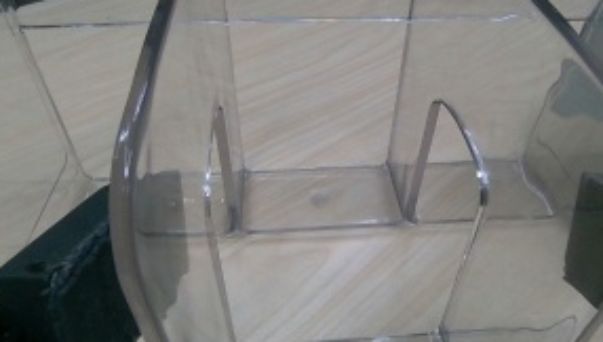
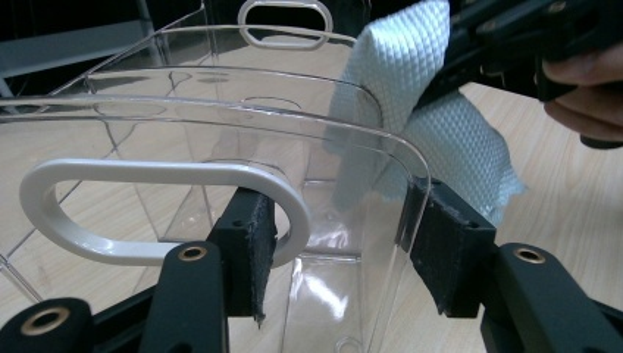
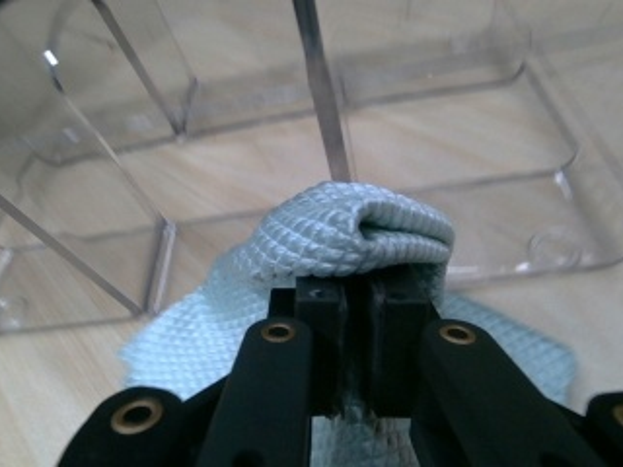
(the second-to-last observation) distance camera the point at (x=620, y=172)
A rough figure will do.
Approx. 306 millimetres
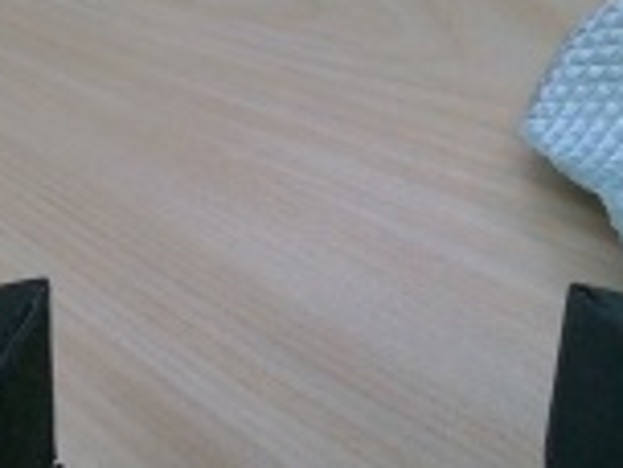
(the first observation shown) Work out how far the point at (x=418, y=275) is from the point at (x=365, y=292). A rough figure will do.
Approx. 25 millimetres
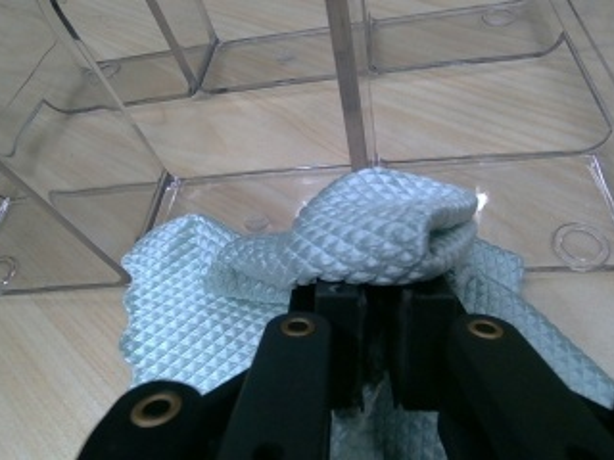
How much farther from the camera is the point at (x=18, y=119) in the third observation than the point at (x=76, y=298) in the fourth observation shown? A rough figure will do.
88 millimetres
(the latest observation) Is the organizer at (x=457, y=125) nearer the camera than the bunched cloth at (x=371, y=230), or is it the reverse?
The bunched cloth
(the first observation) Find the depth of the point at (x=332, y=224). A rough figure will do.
Approx. 223 millimetres
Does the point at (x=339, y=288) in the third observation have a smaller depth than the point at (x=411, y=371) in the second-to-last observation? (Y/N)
Y
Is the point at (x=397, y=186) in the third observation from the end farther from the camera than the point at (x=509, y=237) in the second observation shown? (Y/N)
N
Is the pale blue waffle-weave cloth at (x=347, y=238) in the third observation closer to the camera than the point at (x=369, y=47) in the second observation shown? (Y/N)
Y
